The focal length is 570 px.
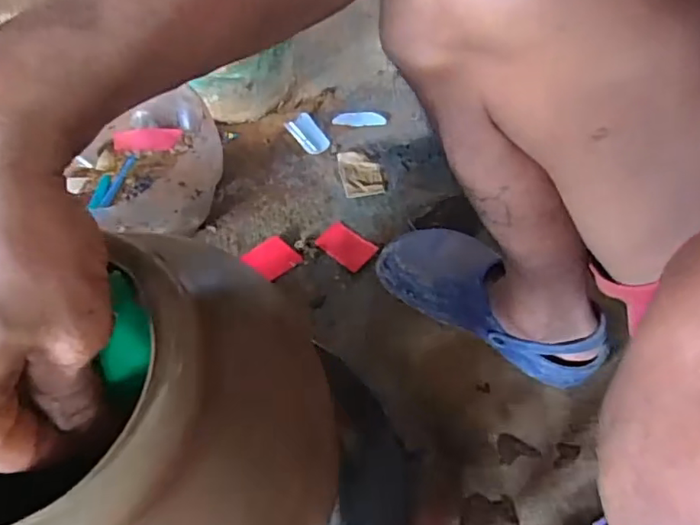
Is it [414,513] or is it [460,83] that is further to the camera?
[414,513]

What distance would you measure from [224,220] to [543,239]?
0.462 meters

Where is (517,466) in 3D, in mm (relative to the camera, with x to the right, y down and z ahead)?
(171, 207, 587)

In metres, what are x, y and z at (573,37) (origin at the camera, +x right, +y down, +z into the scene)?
(0.101, -0.102, 0.255)

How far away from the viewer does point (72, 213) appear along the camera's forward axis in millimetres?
188

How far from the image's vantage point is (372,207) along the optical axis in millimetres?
759

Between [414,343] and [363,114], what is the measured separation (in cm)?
35.9

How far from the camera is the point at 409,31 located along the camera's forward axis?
28.1 cm

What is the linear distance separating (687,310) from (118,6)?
19.5 centimetres

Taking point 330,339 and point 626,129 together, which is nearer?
point 626,129

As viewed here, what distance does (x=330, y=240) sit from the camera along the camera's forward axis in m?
0.731

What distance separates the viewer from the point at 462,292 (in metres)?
0.611

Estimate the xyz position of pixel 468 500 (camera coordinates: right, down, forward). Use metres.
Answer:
(0.116, 0.233, 0.567)

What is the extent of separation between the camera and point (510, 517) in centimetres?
56.1

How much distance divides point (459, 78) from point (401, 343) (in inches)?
16.41

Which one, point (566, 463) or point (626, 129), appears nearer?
point (626, 129)

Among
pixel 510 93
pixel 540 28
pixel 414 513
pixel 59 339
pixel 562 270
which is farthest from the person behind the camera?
pixel 414 513

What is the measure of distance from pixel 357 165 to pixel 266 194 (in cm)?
13.1

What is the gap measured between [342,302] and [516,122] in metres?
0.416

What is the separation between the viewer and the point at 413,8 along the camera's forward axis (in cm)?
27.2

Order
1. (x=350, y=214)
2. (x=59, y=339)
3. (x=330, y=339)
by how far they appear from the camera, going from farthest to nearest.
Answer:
1. (x=350, y=214)
2. (x=330, y=339)
3. (x=59, y=339)

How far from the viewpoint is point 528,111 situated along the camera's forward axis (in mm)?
294

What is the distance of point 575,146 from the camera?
31.3 cm
